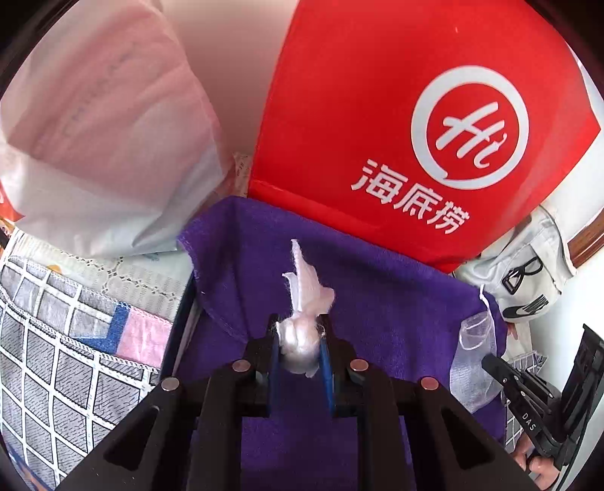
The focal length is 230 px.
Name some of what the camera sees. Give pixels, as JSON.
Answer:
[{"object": "white plastic bag", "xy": [98, 144]}]

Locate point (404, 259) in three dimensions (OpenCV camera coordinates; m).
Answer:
(0.092, -0.003, 0.188)

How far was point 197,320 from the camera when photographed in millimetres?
137

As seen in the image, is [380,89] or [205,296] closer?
[380,89]

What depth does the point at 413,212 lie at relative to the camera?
0.151 m

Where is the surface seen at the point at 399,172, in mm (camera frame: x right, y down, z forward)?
(62, -56, 126)

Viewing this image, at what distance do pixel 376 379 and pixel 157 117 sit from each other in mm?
146

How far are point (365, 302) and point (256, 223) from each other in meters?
0.110

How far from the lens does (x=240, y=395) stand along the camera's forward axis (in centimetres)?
6.7

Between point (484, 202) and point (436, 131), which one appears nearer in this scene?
point (436, 131)

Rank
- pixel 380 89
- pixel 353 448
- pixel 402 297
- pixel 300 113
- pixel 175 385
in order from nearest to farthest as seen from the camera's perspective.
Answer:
pixel 175 385 → pixel 380 89 → pixel 300 113 → pixel 353 448 → pixel 402 297

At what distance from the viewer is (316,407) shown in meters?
0.139

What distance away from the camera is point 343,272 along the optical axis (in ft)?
0.607

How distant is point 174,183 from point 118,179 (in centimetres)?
4.1

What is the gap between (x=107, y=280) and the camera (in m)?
0.131

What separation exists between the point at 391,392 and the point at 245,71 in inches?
9.30

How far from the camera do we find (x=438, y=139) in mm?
99

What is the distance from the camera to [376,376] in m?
0.071
